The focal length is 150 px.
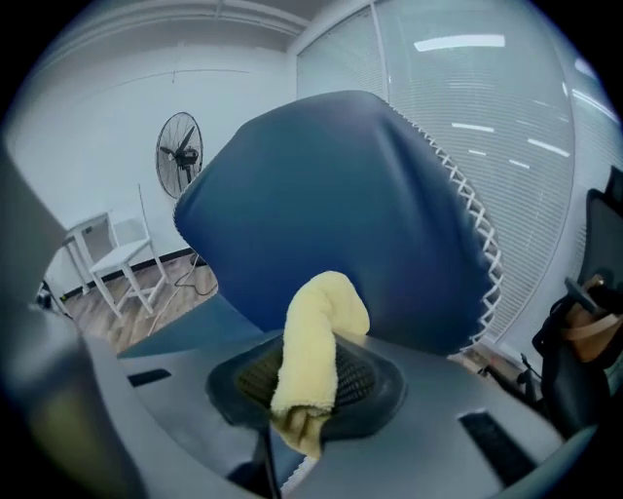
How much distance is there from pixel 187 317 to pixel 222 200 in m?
0.29

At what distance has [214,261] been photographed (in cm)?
28.6

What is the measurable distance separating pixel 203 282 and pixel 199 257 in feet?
1.42

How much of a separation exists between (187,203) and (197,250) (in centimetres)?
11.0

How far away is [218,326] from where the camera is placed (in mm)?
267

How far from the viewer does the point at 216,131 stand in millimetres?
1089

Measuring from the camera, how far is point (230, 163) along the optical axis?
0.704 feet

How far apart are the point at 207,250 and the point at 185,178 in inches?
52.60

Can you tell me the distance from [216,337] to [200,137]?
1.38 m

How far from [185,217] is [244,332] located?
10.69 inches

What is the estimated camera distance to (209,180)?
232 millimetres

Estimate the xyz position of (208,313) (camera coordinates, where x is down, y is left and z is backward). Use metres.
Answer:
(0.138, 0.244, -0.294)

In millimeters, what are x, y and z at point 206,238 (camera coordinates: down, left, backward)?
(-35, 215, -263)

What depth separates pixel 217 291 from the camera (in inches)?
14.01

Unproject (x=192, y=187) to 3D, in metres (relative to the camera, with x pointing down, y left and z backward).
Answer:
(-0.141, 0.248, -0.240)

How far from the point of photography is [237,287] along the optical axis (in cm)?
27.5

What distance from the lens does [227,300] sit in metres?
0.33

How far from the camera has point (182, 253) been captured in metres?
1.38
